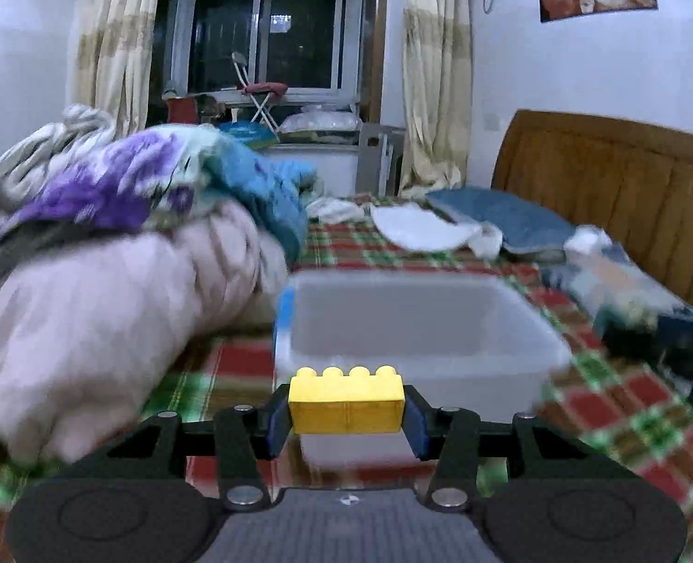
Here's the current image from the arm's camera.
d_depth(pixel (444,87), pixel (576,179)): 77.0 cm.
camera-to-pixel (492,538) distance: 4.2 cm.
camera proximity pixel (270,56) vs pixel (148,160): Pixel (148,160).
pixel (149,178) vs pixel (285,342) nearer: Pixel (285,342).
distance between pixel (148,160) and pixel (149,178): 2.8 cm.
pixel (270,56) to pixel (492,538) dist: 292.4 cm.
3D distance between pixel (576,179) and pixel (285,342): 129.2 cm.
